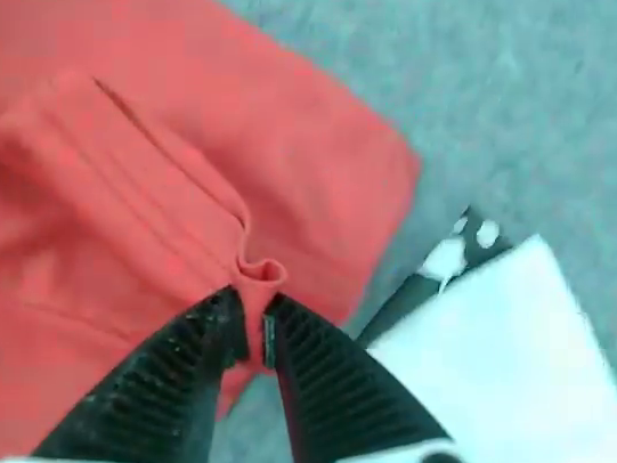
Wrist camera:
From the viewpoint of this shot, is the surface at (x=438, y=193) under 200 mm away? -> no
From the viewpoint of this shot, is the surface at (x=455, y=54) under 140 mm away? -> no
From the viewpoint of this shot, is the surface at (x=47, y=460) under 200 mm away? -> yes
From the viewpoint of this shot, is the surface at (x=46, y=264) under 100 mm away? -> no
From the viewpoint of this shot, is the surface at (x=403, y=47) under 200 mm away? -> no
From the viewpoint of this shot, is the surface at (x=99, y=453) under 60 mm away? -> no
